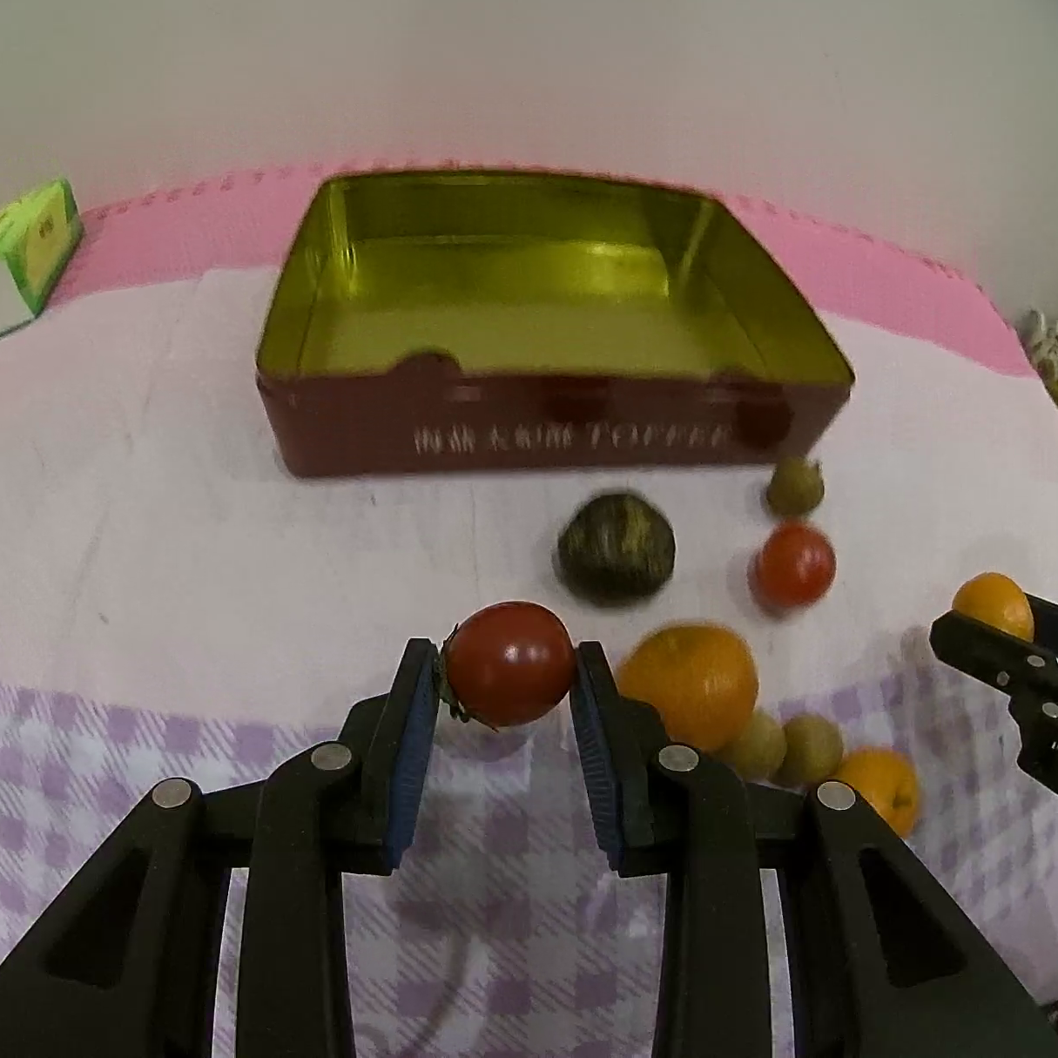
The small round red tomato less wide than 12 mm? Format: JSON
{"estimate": false}
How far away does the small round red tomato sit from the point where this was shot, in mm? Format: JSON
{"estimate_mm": 105}
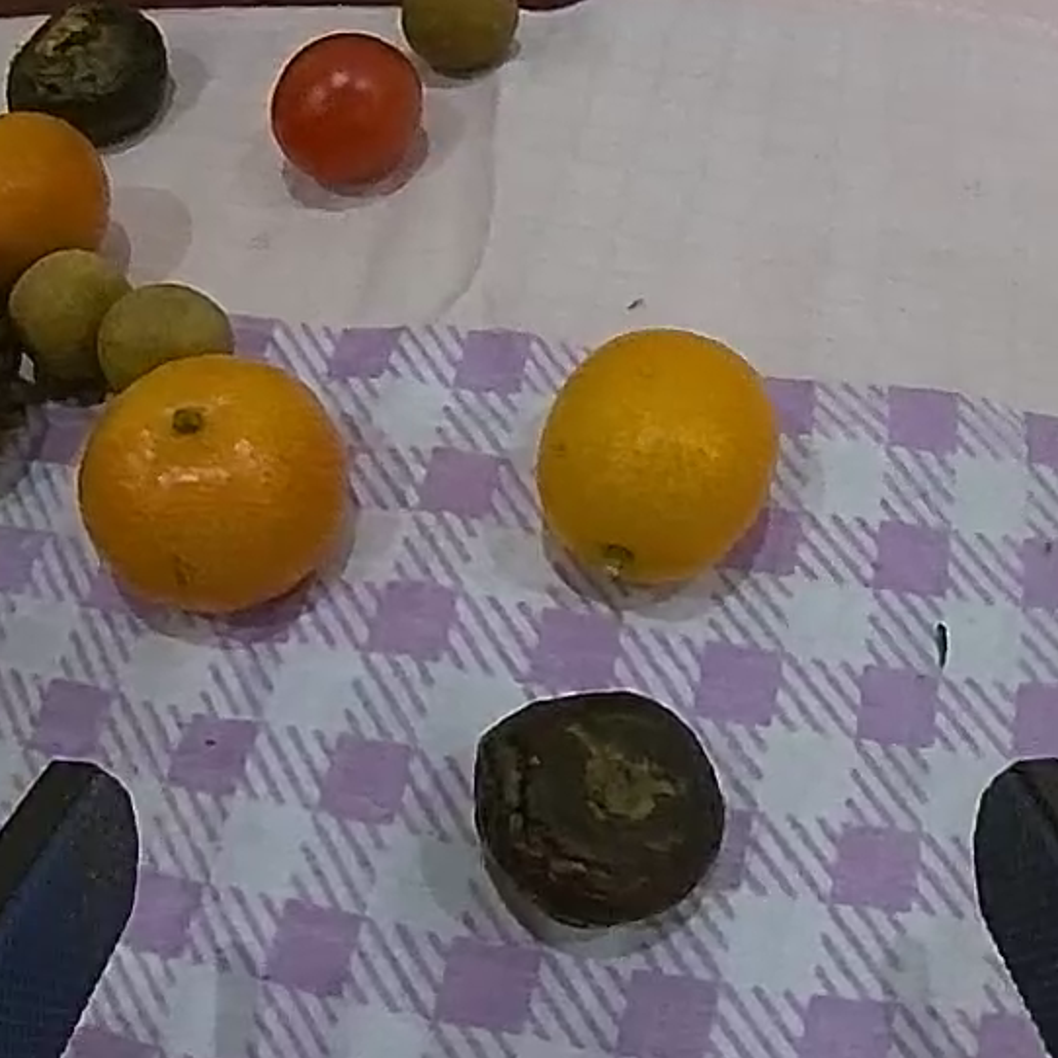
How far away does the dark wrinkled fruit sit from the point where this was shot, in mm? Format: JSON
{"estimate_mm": 151}
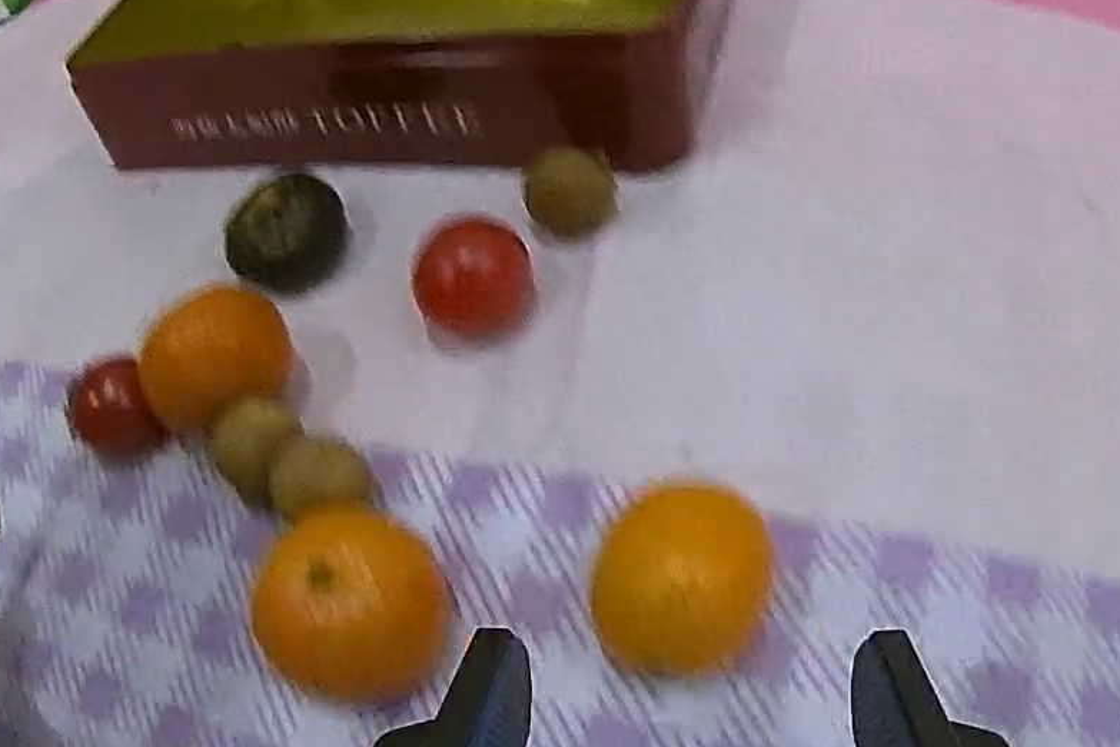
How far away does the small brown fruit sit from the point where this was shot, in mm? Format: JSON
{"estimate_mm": 234}
